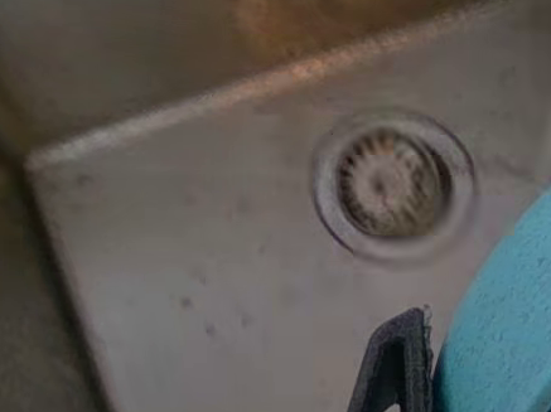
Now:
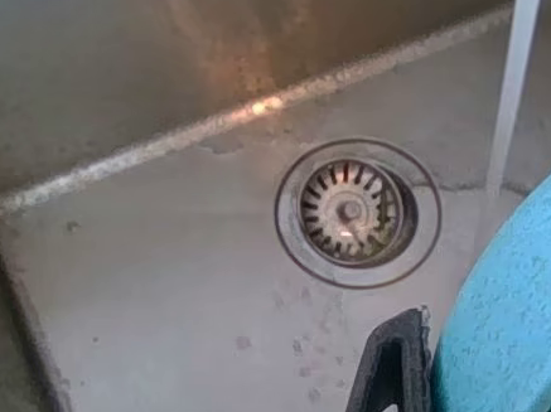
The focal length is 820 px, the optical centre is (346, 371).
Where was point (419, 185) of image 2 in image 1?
[455, 159]
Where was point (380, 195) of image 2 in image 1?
[416, 168]
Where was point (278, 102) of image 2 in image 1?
[319, 65]
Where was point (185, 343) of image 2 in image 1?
[218, 307]
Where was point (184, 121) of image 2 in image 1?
[225, 80]
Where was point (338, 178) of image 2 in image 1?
[375, 147]
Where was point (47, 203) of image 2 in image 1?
[85, 158]
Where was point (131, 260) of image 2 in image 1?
[167, 220]
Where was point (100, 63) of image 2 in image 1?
[148, 25]
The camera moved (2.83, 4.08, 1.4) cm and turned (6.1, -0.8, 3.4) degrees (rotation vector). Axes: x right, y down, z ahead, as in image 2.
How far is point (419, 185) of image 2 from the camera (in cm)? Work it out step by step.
In image 1: (455, 159)
Lens distortion: small
Without the rotation = (455, 159) rotated by (-6.1, 0.8, -3.4) degrees = (454, 243)
Disparity in y = 243 − 185 = 58 px
Pixels from centre = 243 − 371 = -128 px
Depth = (focal length × move down − pixels from centre × move ahead) / disparity = (820 × 4.08 − (-128) × 1.4) / 58 = (3345.6 − (-179.2)) / 58 = 3524.8 / 58 = 60.8 cm
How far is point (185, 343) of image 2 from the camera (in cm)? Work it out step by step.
In image 1: (218, 307)
Lens distortion: small
Without the rotation = (218, 307) rotated by (-6.1, 0.8, -3.4) degrees = (229, 402)
Disparity in y = 402 − 343 = 59 px
Pixels from centre = 402 − 371 = 31 px
Depth = (focal length × move down − pixels from centre × move ahead) / disparity = (820 × 4.08 − 31 × 1.4) / 59 = (3345.6 − 43.4) / 59 = 3302.2 / 59 = 56.0 cm
